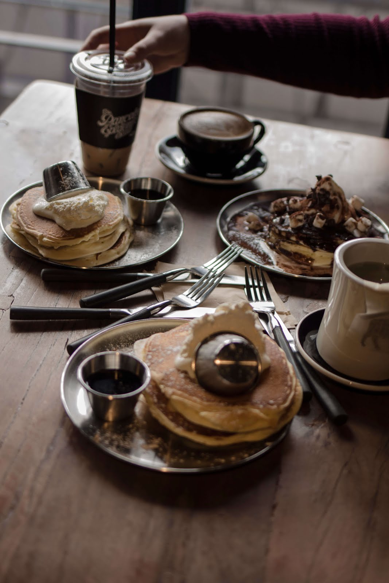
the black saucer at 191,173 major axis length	14.7 cm
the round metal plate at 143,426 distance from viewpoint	68.2 cm
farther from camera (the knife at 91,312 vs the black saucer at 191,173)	The black saucer
